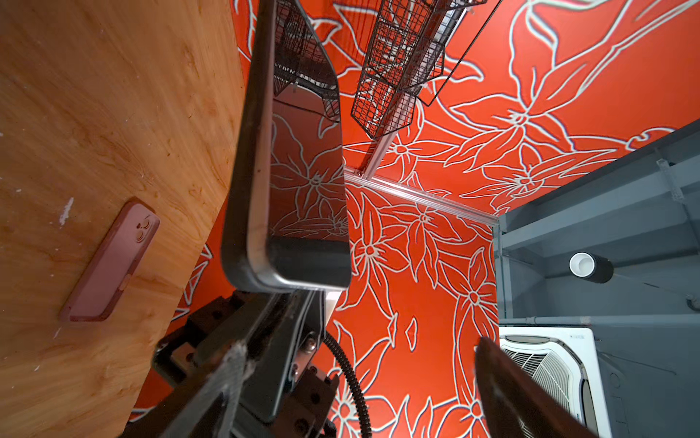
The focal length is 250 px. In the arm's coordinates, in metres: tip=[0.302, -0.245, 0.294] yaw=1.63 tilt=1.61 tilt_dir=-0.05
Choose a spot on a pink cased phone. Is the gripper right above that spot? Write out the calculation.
Pink cased phone: at (113, 261)
Going straight down, the gripper lands: left of the picture
Error right in the picture ≈ -0.234 m (as if seen from straight overhead; perspective puts the point's pixel right of the landing spot)
Error up in the picture ≈ -0.195 m
Picture right, in the arm's axes = (cos(yaw), sin(yaw)) = (cos(1.63), sin(1.63)) = (-0.059, 0.998)
Picture up, in the arm's axes = (-sin(yaw), cos(yaw)) = (-0.998, -0.059)
Move = error right · picture right + error up · picture up = -0.234 · (-0.059, 0.998) + (-0.195) · (-0.998, -0.059) = (0.208, -0.222) m
Target = tip + move = (0.302, -0.245) + (0.208, -0.222) = (0.510, -0.467) m
Distance to move = √(0.208² + (-0.222)²) = 0.304 m
Lined up (within 0.02 m)? 0.304 ≥ 0.02, so no
